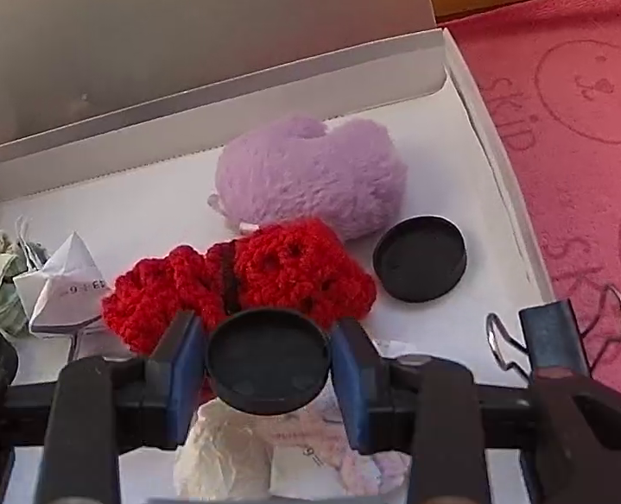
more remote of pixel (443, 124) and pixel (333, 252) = pixel (443, 124)
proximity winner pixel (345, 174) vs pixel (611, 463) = pixel (611, 463)
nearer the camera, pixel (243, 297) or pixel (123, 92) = pixel (243, 297)
